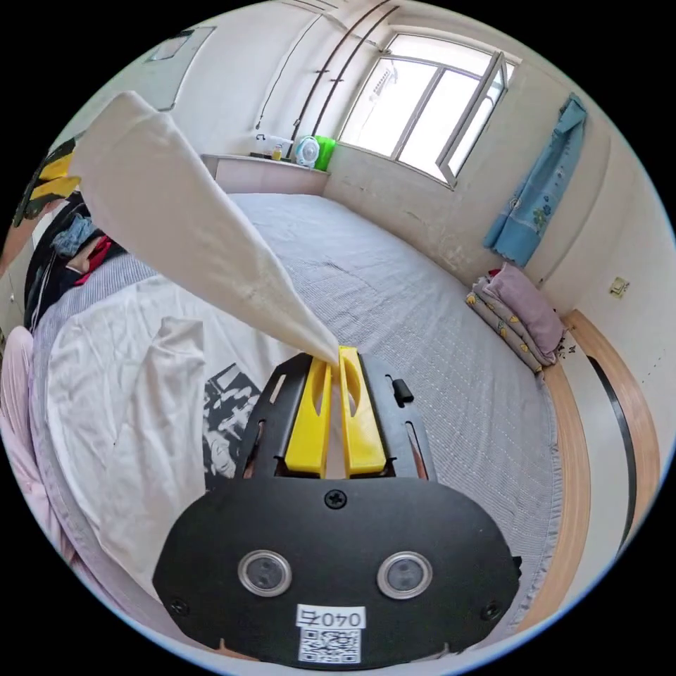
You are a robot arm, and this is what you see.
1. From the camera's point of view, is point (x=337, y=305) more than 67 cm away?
nope
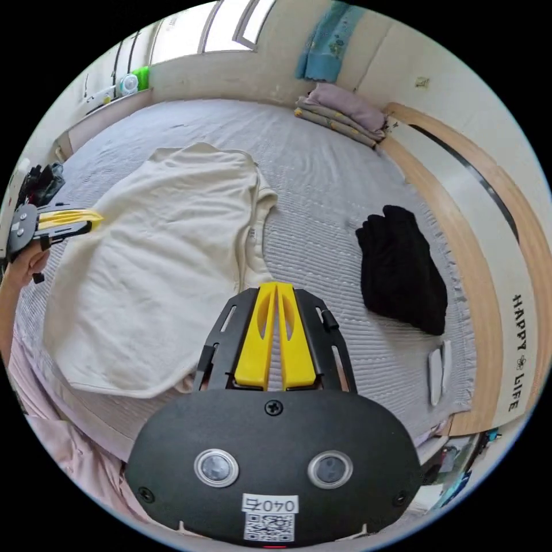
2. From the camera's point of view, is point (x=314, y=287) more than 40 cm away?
nope
